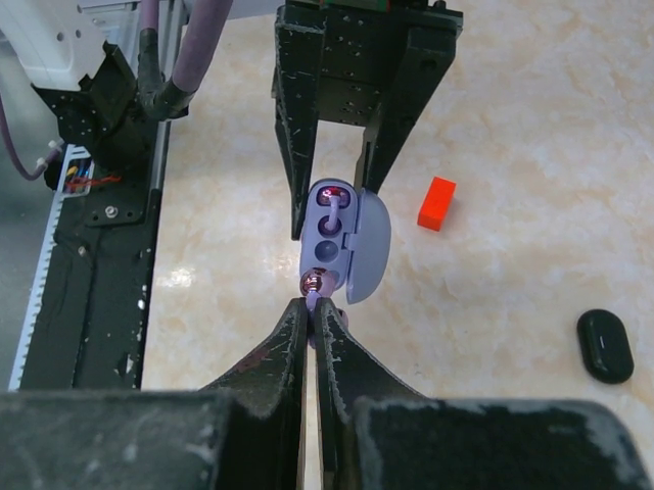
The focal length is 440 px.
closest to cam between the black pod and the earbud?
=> the earbud
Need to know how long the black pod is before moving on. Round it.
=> 7 cm
